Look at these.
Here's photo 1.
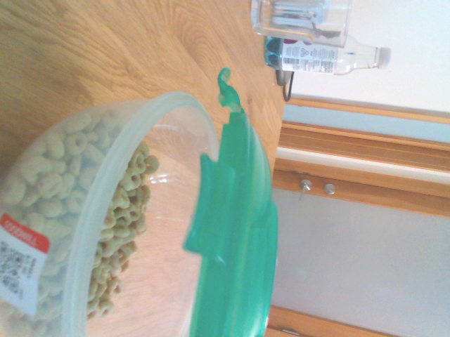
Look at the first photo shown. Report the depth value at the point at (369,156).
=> 225.7 cm
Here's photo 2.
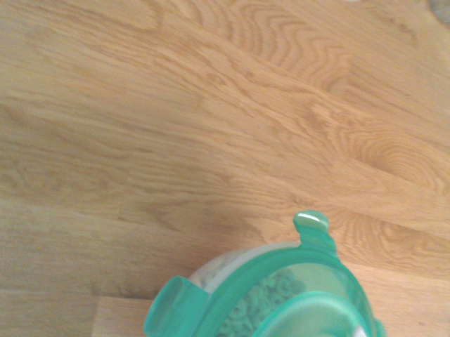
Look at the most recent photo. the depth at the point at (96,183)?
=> 27.4 cm
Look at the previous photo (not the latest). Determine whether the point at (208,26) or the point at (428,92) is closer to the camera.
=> the point at (208,26)
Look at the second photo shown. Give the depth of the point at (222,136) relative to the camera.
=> 33.5 cm
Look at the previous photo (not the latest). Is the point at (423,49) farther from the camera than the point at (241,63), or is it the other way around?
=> the point at (423,49)
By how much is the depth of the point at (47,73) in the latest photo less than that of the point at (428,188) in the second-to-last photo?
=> 207.2 cm
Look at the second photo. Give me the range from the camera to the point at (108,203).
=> 27.8 cm
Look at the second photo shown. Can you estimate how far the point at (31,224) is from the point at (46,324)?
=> 6.2 cm
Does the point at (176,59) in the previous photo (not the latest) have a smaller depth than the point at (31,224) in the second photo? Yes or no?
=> no
